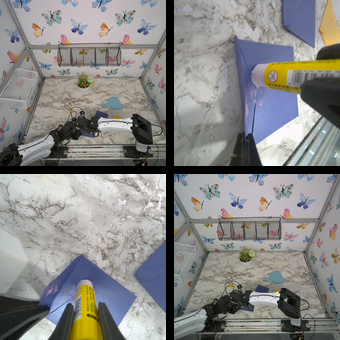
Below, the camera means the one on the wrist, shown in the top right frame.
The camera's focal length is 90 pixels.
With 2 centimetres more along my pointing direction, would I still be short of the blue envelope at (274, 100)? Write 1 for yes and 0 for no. 1
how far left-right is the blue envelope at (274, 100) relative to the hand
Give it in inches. Right by 1.6 inches
